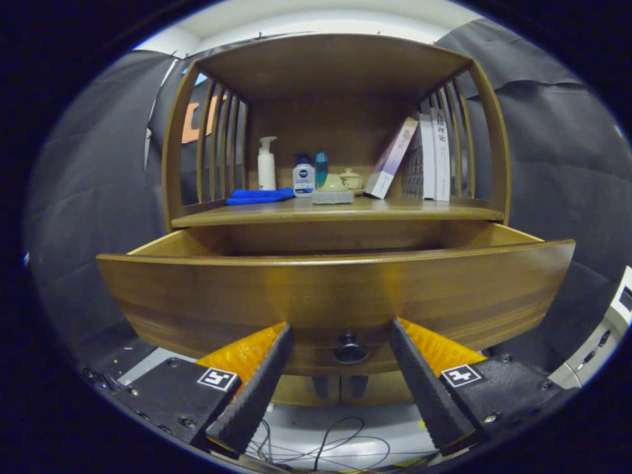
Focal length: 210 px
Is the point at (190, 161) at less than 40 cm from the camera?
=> no
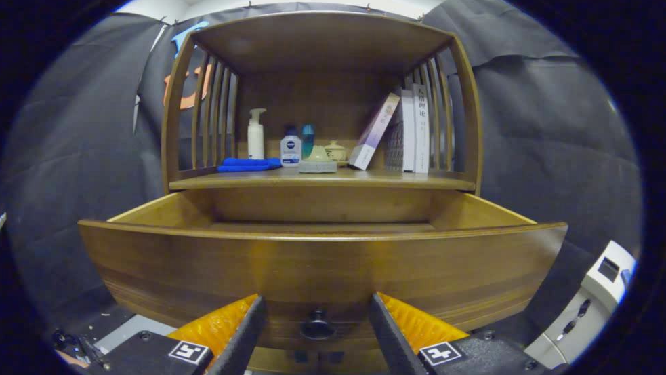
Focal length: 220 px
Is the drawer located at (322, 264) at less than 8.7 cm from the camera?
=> no
